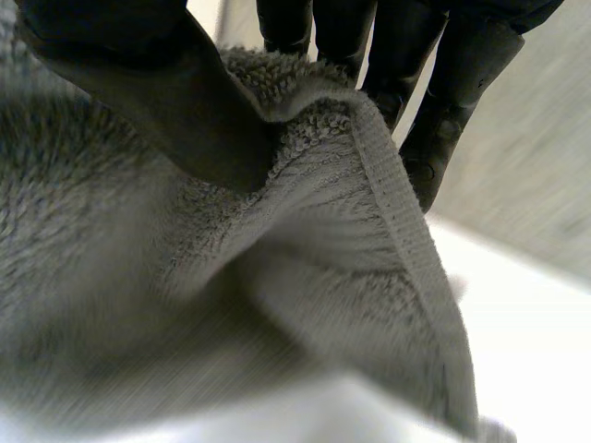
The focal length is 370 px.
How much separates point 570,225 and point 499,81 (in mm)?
223

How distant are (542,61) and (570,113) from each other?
80 millimetres

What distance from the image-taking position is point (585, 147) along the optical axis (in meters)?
0.469

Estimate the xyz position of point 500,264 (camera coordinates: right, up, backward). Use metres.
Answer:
(0.314, -0.070, -0.547)

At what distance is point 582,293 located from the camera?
49.0 centimetres

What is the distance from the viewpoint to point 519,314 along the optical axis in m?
0.414

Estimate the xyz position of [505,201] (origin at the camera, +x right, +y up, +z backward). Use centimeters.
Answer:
(31.4, 2.5, -53.3)

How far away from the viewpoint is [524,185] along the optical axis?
515 mm

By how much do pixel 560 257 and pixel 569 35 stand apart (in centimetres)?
29.3

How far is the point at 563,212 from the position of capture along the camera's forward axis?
0.492 m

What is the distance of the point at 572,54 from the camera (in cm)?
46.5

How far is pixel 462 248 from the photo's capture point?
22.52 inches

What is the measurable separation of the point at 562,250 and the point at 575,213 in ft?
0.174

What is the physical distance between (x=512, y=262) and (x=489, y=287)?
0.367 ft

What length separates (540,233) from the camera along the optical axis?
1.677ft

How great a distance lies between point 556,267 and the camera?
50.4 cm

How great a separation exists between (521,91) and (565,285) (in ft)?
0.909

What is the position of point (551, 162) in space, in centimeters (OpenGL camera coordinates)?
(35.5, 7.6, -49.3)
